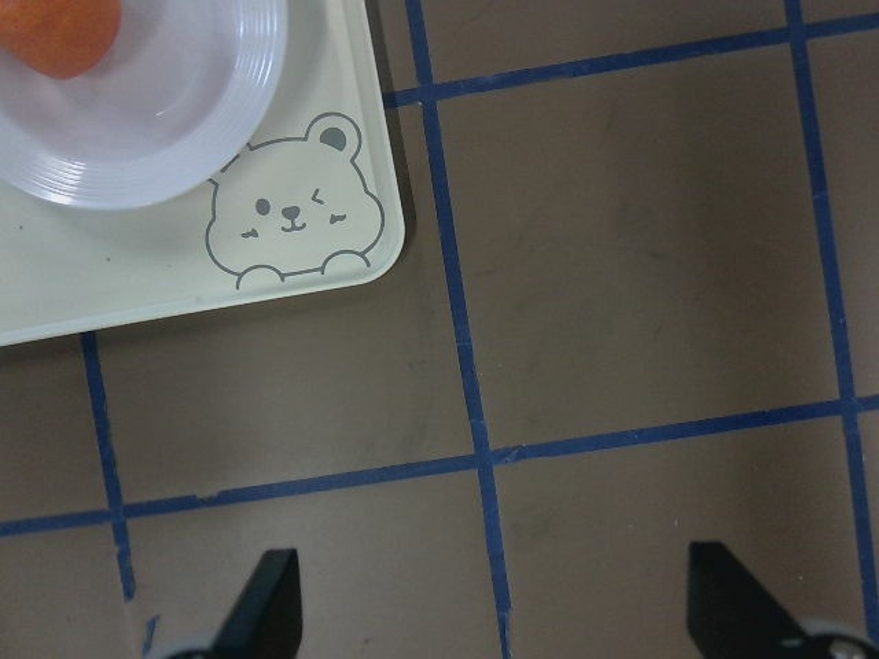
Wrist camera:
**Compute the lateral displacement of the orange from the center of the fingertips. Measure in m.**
About 0.239 m to the left.

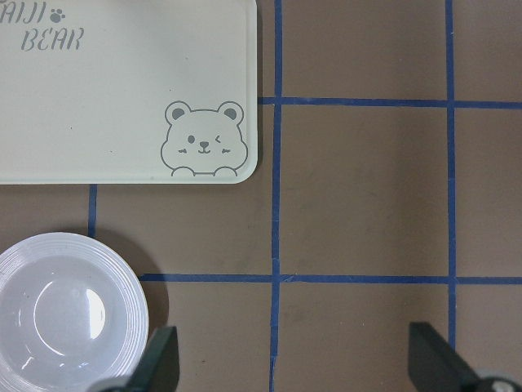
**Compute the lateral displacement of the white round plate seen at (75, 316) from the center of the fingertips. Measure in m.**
About 0.259 m to the left.

